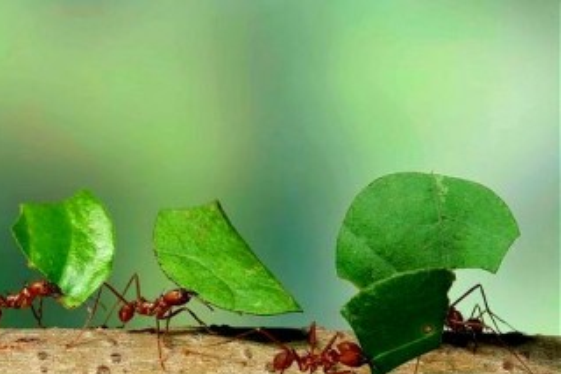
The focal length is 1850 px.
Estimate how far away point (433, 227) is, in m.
0.155
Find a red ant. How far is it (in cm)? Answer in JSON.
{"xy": [2, 301], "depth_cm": 18.3}
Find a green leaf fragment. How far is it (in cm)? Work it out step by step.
Pixel: (423, 227)
Edge pixels: (339, 237), (514, 218)
Size in pixels = √((514 - 339)² + (237 - 218)²) = 176 px
True size ≈ 1.5 cm
Distance = focal length · true size / size in pixels = 1850 · 1.5 / 176 = 15.8 cm
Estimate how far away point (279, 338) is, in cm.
16.1
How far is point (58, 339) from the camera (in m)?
0.158
